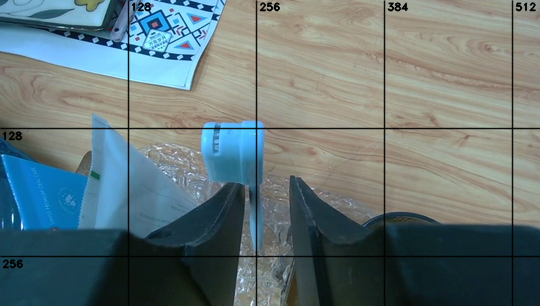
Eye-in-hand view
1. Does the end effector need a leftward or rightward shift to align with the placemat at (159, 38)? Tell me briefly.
Left, that's it.
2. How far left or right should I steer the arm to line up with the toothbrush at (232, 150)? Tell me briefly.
0.5 cm left.
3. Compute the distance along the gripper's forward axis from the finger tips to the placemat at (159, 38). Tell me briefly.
23.0 cm or so.
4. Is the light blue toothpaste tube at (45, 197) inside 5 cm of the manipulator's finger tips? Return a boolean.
false
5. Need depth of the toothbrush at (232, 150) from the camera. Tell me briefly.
Looks like 9.0 cm.
